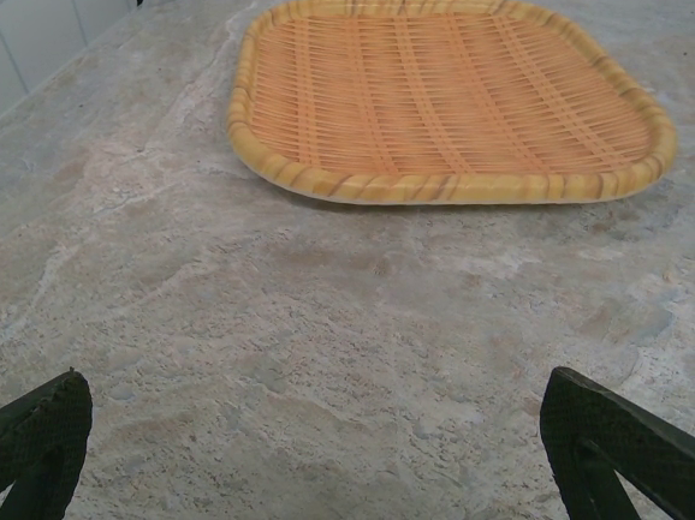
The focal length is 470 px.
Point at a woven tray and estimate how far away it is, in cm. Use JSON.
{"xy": [449, 93], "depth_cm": 25.9}
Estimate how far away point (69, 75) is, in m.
0.291
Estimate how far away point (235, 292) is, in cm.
17.3
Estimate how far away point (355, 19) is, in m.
0.304
